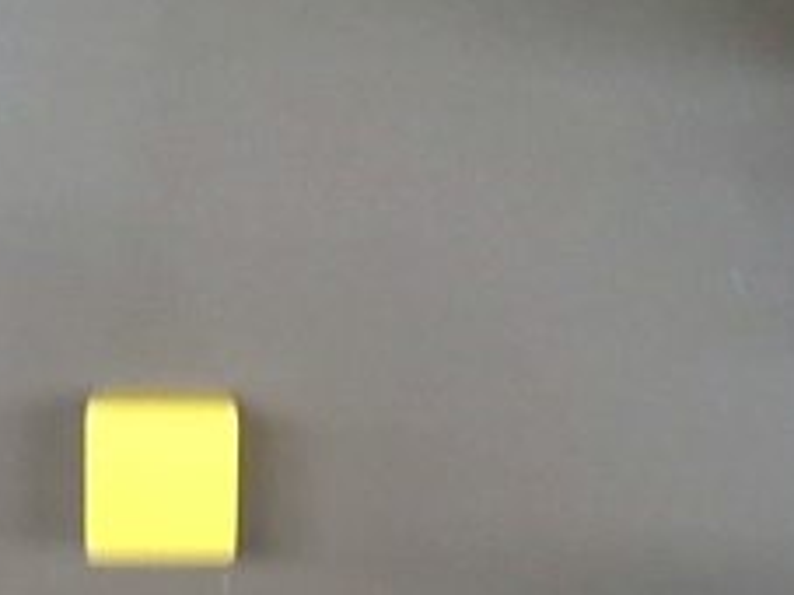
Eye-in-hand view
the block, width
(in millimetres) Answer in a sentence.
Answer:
I'd estimate 50 mm.
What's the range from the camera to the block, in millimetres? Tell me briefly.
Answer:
Roughly 444 mm.
